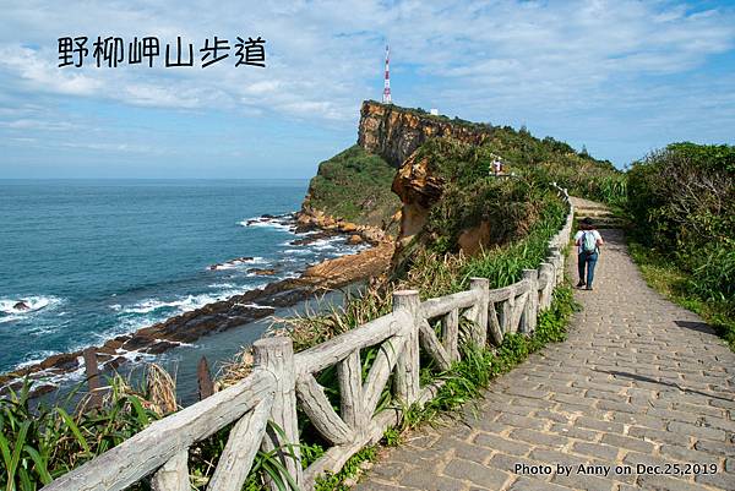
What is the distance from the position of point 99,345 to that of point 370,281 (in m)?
18.9

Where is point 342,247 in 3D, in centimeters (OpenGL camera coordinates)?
(-233, -23, -4994)

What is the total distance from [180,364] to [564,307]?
15.3 metres

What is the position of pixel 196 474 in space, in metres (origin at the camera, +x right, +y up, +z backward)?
(-0.99, -1.33, -3.13)

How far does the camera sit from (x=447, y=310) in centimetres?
516

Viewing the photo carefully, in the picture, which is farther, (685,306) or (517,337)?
(685,306)

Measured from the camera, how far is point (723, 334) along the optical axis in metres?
8.24

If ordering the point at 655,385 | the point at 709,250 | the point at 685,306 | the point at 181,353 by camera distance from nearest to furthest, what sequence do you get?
the point at 655,385, the point at 685,306, the point at 709,250, the point at 181,353

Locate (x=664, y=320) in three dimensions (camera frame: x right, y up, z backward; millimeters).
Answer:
(5141, -1293, -9297)

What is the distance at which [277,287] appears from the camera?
3222 cm

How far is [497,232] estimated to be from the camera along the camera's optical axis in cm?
1652

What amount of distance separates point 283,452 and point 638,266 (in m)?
14.2

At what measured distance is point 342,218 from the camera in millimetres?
63656

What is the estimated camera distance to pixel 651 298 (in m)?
11.2

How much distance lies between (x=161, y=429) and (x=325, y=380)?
2.09m

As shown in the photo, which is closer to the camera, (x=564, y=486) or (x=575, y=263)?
(x=564, y=486)

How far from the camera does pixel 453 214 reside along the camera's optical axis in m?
19.1

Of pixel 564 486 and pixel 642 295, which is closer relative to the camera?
pixel 564 486

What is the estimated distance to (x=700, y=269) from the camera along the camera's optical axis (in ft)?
38.9

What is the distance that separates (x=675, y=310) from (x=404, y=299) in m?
7.85

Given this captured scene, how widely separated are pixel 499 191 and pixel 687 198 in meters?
5.42

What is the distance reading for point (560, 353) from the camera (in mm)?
7117

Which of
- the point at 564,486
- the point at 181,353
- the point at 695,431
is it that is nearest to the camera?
the point at 564,486
